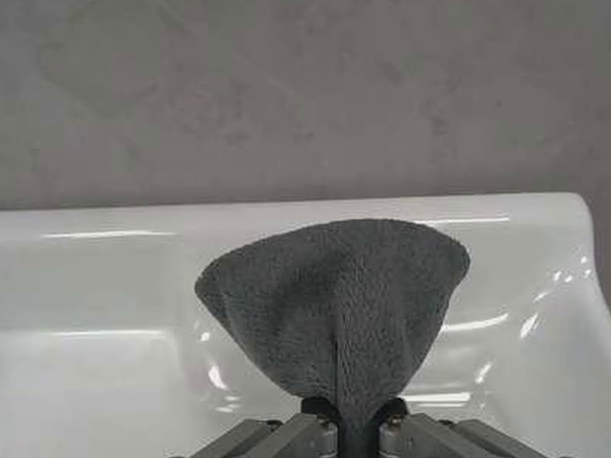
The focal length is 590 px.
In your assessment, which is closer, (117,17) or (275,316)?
(275,316)

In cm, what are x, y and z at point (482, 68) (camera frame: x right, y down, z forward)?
(8.6, -7.8, 28.7)

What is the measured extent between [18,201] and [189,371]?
0.130 meters

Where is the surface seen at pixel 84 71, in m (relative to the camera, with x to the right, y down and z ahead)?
(-0.102, -0.072, 0.276)

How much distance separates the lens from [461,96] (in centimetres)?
29.6

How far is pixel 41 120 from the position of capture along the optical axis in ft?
0.956

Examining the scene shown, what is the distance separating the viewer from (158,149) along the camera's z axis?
305mm

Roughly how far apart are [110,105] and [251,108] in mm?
68

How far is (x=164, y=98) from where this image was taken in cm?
28.7

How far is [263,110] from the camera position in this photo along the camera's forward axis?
294mm

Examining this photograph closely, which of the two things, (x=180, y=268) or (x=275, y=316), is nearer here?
(x=275, y=316)

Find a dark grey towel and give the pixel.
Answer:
[337,305]

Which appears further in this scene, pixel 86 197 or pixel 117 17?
pixel 86 197

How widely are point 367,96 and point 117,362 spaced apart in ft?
0.646

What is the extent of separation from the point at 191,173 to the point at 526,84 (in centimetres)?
17.7

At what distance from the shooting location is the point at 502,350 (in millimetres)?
315

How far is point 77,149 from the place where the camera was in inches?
11.88

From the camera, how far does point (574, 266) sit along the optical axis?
1.006 ft
